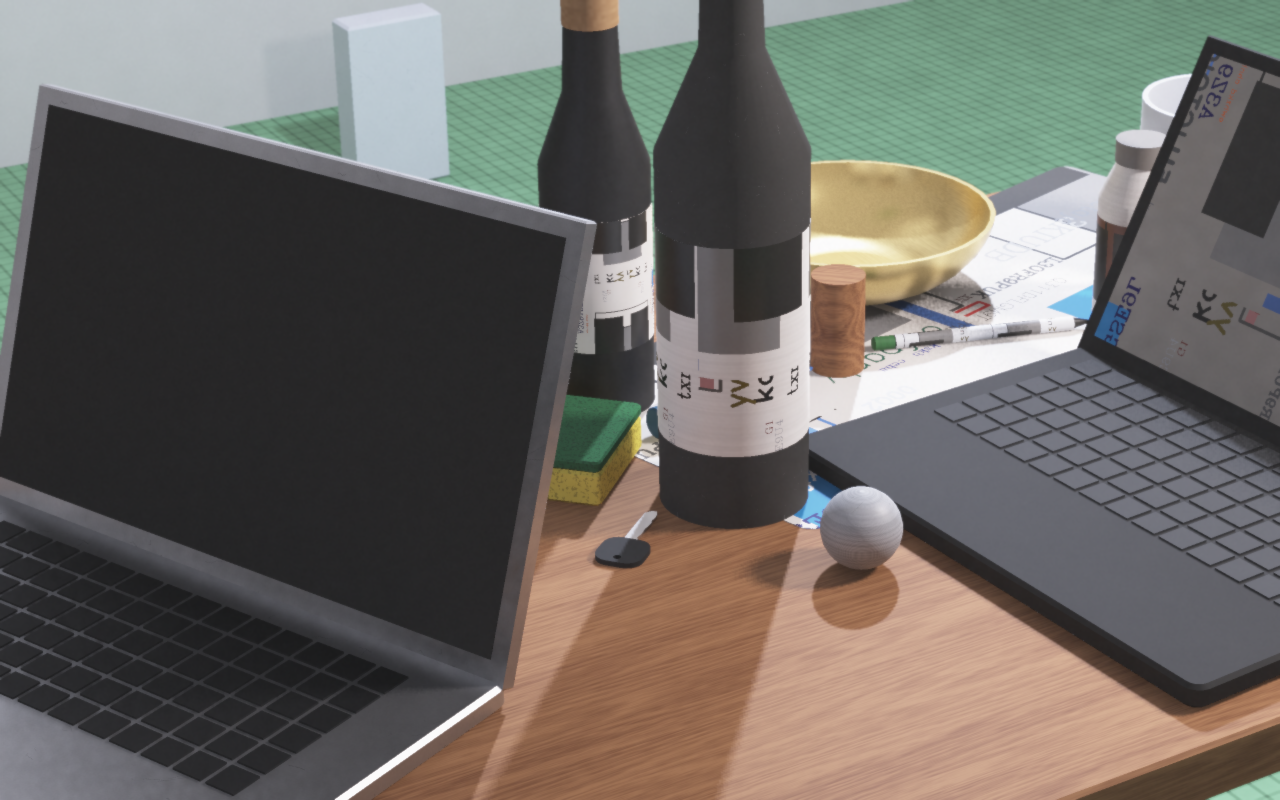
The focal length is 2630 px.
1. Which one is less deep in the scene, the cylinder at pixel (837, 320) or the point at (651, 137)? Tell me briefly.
The cylinder at pixel (837, 320) is the nearer one.
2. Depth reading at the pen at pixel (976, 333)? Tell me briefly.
The depth is 1.50 metres.
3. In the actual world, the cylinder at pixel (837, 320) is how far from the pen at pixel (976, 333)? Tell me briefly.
Around 0.10 metres, point to point.
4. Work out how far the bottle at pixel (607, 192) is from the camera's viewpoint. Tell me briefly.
Around 1.37 metres.
